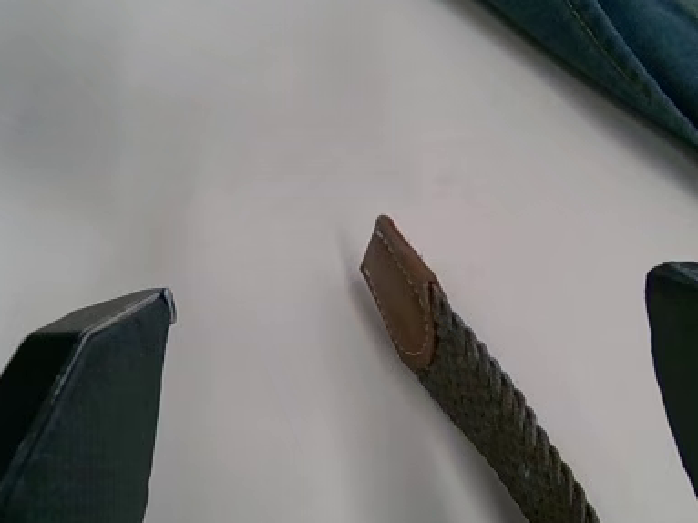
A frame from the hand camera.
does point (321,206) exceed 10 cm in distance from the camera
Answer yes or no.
Yes.
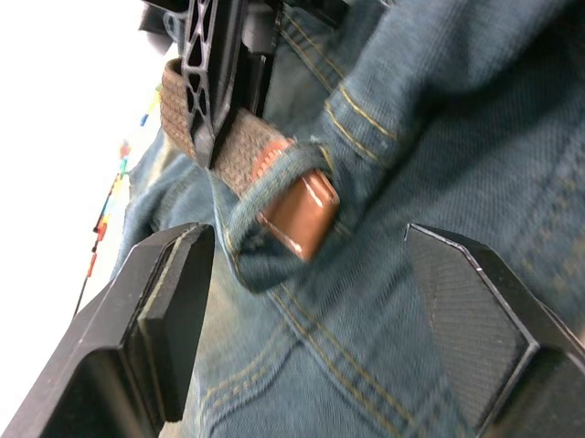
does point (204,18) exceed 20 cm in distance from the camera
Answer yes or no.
No.
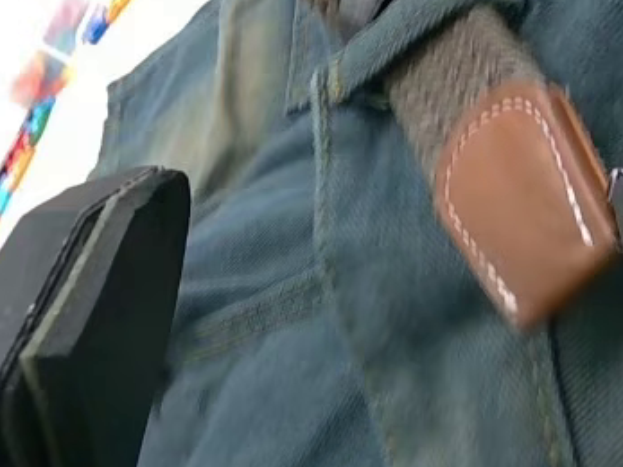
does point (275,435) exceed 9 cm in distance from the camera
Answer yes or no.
Yes.
